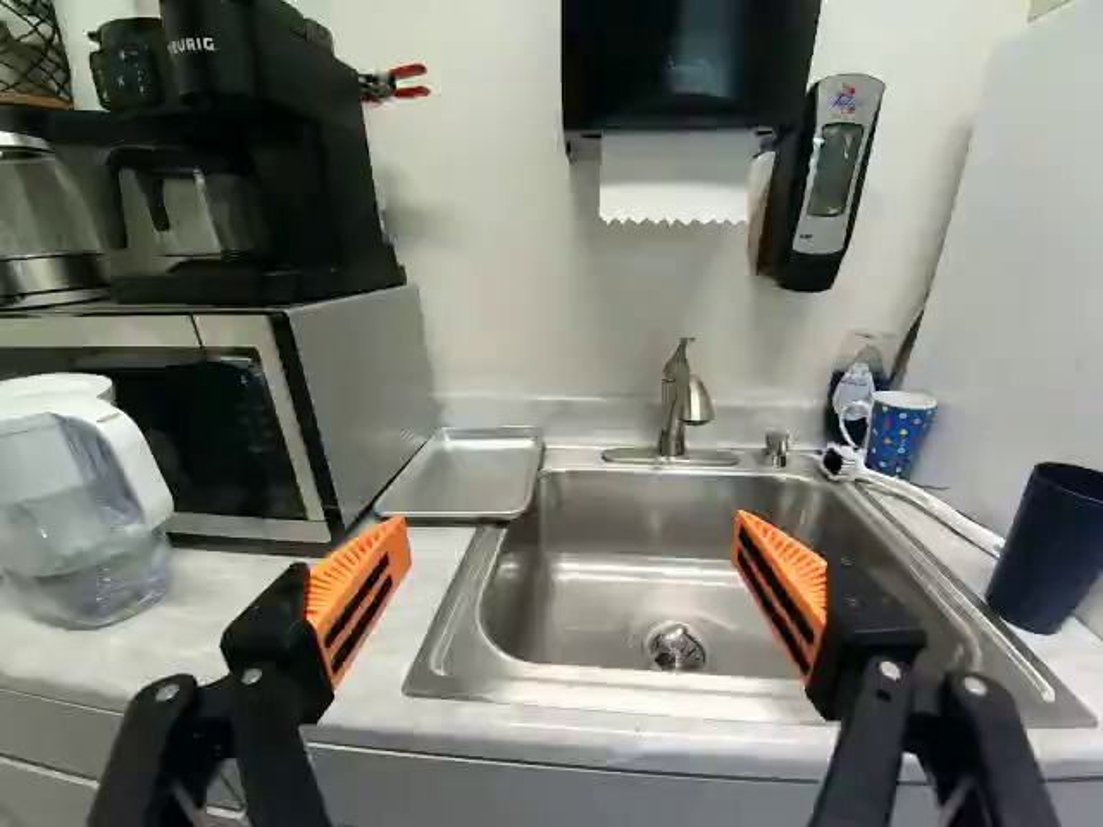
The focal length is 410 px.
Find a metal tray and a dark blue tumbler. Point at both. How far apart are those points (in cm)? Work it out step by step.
Metal tray: pixel (473, 474), depth ≈ 76.3 cm
Dark blue tumbler: pixel (1021, 598), depth ≈ 42.2 cm
Difference in the image plane ≈ 66.5 cm
Depth difference = 76.3 − 42.2 = 34.1 cm
Straight-line distance = √(difference in the image plane² + depth difference²) = √(66.5² + 34.1²) = 74.7 cm
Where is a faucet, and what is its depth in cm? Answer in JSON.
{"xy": [686, 404], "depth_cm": 55.7}
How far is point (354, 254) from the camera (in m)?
0.588
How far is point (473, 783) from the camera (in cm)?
36.9
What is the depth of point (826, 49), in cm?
62.0
